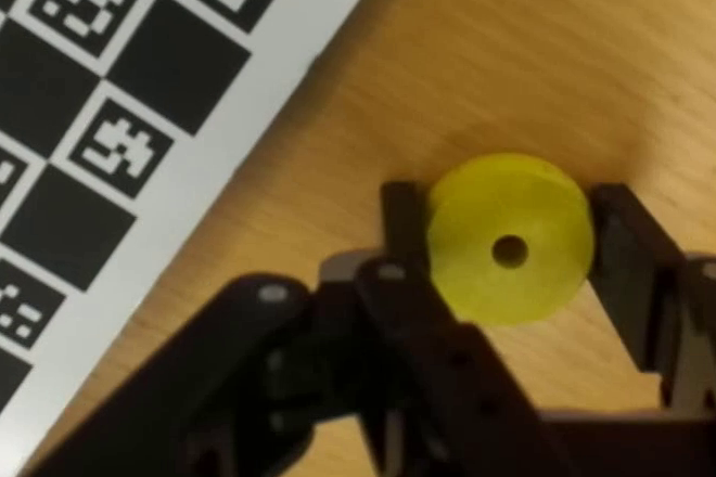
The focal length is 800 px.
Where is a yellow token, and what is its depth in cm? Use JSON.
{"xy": [507, 204], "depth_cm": 15.8}
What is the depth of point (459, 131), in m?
0.16
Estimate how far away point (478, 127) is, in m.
0.16
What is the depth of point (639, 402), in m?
0.19
